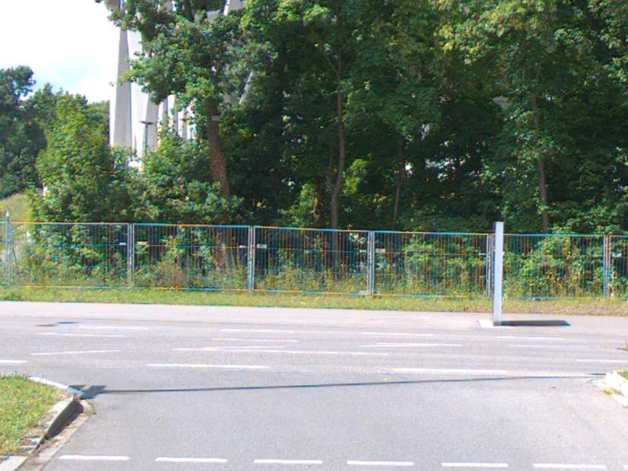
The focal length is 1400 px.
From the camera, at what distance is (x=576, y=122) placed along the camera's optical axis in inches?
1695

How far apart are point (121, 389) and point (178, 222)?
29644 millimetres

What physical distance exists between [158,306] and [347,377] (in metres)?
21.9

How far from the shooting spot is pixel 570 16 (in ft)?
138

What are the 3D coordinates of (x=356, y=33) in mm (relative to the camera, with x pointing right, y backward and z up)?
(1300, -43069, 5865)

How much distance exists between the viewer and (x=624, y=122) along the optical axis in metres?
43.7

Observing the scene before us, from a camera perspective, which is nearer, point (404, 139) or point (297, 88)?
point (404, 139)

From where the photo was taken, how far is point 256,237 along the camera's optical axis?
45.3 meters

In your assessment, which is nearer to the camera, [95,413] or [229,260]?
[95,413]

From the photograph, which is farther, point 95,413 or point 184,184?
point 184,184

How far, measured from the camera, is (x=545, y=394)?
14762 millimetres

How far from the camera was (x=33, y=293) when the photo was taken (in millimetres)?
40694

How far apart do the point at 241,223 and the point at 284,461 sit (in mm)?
35517

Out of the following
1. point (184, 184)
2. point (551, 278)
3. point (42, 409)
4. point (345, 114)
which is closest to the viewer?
point (42, 409)

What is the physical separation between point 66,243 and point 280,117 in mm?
7719

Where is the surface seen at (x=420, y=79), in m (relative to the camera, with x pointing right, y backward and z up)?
(3.23, -42.35, 4.49)

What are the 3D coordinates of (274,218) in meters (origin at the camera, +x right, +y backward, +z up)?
(-1.28, -46.34, 0.51)

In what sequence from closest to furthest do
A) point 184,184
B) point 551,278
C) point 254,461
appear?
point 254,461 < point 551,278 < point 184,184

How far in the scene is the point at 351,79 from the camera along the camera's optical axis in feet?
158

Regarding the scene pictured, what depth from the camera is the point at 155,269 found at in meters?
42.7

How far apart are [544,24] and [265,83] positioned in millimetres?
12530

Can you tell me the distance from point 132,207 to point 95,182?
52.0 inches

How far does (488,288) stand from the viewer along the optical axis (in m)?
41.2
